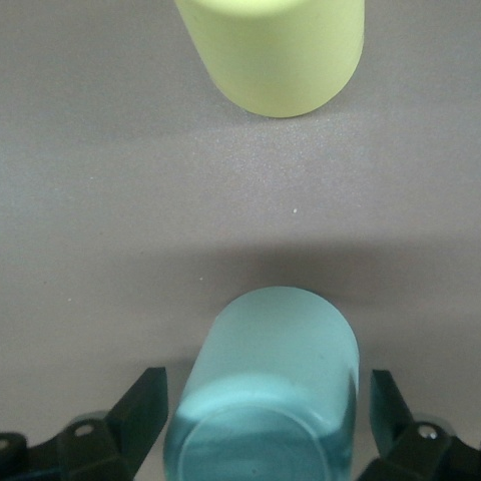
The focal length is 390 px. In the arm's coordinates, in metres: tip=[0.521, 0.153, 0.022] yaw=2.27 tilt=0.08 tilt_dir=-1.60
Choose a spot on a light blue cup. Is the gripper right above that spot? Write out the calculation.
Light blue cup: pixel (266, 413)
Where the gripper would land: (272, 383)
Gap right in the image: about 0.005 m
Gap up in the image: about 0.017 m (measured parallel to the ground, though from here the point appears below the landing spot)
Image right, in the arm's axes = (cos(yaw), sin(yaw)) = (cos(2.27), sin(2.27)) = (-0.644, 0.765)
Image up, in the arm's axes = (-sin(yaw), cos(yaw)) = (-0.765, -0.644)
Move = gap right * image right + gap up * image up = 0.005 * (-0.644, 0.765) + 0.017 * (-0.765, -0.644) = (-0.016, -0.007) m
New position = tip + move = (0.521, 0.153) + (-0.016, -0.007) = (0.505, 0.146) m
Distance to move = sqrt((-0.016)^2 + (-0.007)^2) = 0.017 m
Lined up (within 0.02 m)? 0.017 < 0.02, so yes
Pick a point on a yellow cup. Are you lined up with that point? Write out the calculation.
Yellow cup: pixel (279, 55)
Where the gripper would land: (272, 383)
Gap right in the image: about 0.007 m
Gap up in the image: about 0.122 m
Image right, in the arm's axes = (cos(yaw), sin(yaw)) = (cos(2.27), sin(2.27)) = (-0.644, 0.765)
Image up, in the arm's axes = (-sin(yaw), cos(yaw)) = (-0.765, -0.644)
Move = gap right * image right + gap up * image up = 0.007 * (-0.644, 0.765) + 0.122 * (-0.765, -0.644) = (-0.098, -0.073) m
New position = tip + move = (0.521, 0.153) + (-0.098, -0.073) = (0.423, 0.080) m
Distance to move = sqrt((-0.098)^2 + (-0.073)^2) = 0.122 m
Lined up (within 0.02 m)? 0.122 >= 0.02, so no
